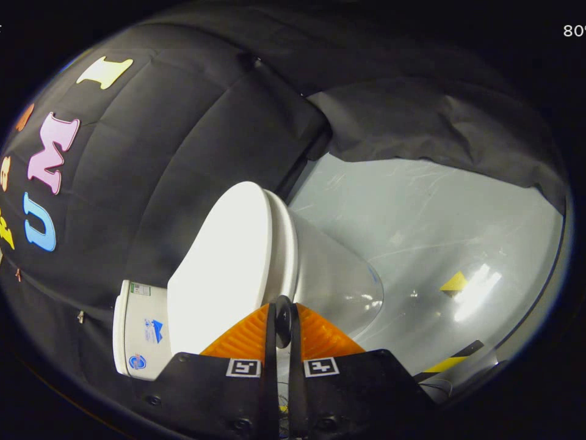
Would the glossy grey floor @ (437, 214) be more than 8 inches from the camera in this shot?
Yes.

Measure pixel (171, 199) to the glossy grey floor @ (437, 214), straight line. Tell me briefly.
From pixel (171, 199) to the glossy grey floor @ (437, 214) it is 26.7 inches.

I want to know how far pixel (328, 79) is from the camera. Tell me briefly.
Measured from the camera, pixel (328, 79) is 17.2 inches away.

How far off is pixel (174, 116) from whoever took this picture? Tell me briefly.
In this image, the depth of pixel (174, 116) is roughly 15.9 inches.

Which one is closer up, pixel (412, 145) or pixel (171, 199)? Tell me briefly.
Between pixel (171, 199) and pixel (412, 145), the nearer to the camera turns out to be pixel (412, 145).

